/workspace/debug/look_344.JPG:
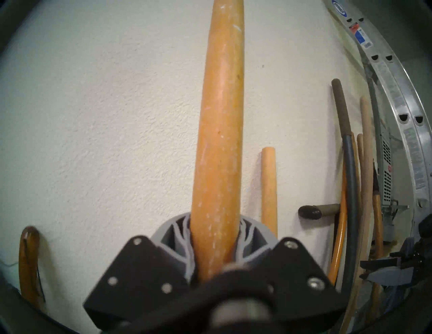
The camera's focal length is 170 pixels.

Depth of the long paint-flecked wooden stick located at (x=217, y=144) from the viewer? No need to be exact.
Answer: 10cm
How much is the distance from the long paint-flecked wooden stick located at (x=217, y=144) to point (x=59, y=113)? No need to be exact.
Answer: 26cm
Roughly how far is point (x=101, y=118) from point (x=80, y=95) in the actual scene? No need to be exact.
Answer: 5cm
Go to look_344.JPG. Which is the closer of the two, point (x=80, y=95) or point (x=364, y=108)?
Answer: point (x=80, y=95)
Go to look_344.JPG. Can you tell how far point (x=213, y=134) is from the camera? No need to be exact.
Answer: 10cm
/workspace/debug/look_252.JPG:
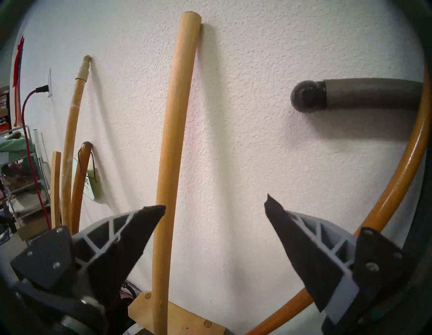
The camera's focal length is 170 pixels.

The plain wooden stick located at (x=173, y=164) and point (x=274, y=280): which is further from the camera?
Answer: point (x=274, y=280)
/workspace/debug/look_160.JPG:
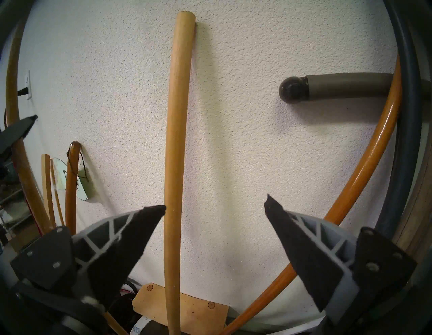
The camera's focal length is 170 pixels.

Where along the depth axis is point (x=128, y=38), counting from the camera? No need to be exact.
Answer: 28cm
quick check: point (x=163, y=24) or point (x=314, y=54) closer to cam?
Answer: point (x=314, y=54)
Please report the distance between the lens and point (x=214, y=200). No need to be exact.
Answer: 36cm
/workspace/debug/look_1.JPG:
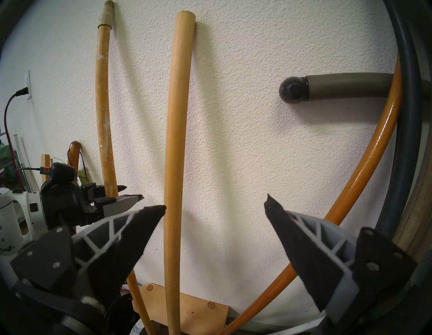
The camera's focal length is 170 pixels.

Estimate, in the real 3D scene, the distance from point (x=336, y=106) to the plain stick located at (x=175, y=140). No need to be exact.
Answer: 25cm
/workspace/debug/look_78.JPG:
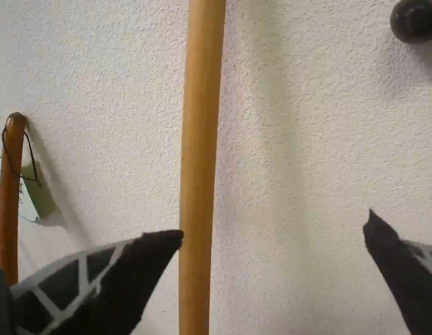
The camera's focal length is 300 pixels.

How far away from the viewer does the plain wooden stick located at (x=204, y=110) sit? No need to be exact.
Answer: 26cm
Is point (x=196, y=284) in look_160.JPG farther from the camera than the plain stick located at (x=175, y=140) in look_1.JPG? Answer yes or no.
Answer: yes
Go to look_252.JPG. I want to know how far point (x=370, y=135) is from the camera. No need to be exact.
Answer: 18cm
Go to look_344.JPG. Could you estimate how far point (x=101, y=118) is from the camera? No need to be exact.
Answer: 23cm
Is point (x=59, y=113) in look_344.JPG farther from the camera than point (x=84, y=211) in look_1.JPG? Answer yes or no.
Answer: no
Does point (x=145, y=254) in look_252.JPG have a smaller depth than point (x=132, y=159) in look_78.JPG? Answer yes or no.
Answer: no
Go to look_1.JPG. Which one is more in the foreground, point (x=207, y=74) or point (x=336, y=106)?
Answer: point (x=336, y=106)
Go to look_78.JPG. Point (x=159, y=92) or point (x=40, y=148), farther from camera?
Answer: point (x=40, y=148)
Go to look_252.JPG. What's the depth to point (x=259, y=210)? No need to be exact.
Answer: 28cm
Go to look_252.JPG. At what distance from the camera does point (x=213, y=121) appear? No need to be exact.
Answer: 27cm
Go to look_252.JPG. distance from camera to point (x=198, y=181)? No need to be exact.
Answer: 32cm
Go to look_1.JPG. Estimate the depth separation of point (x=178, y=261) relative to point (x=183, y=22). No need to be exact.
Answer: 7cm
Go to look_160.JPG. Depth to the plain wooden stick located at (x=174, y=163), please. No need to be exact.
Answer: 26cm
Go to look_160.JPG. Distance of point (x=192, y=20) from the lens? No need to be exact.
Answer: 22cm
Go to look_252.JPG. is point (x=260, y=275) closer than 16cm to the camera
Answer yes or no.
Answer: no
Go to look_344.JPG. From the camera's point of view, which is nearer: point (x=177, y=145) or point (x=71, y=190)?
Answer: point (x=71, y=190)
